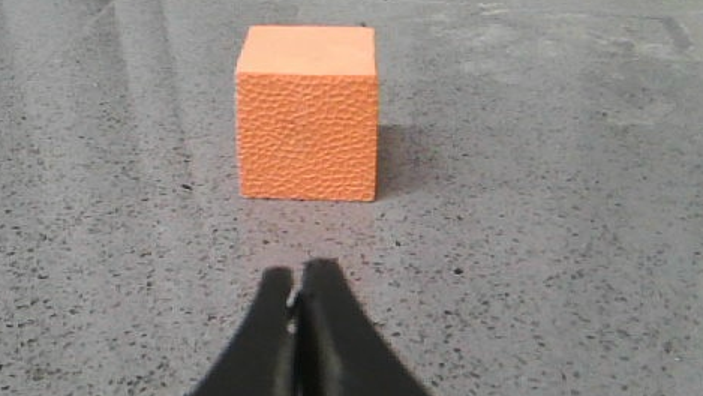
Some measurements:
In camera coordinates, the orange seen at x=306, y=134 has a depth of 0.307 meters.
